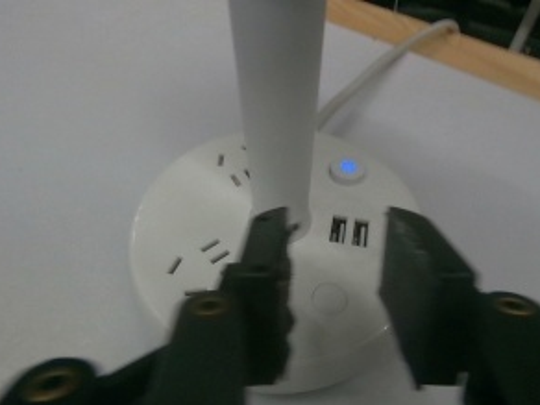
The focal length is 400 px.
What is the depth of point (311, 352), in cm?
12.6
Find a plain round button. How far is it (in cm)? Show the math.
Location: (328, 298)
Opposite edges: (313, 298), (346, 298)
Size in pixels = 346 - 313 = 33 px
Real size ≈ 1.1 cm
Depth = focal length * real size / size in pixels = 400 * 1.1 / 33 = 13.3 cm
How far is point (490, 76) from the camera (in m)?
0.327
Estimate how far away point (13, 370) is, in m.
0.146
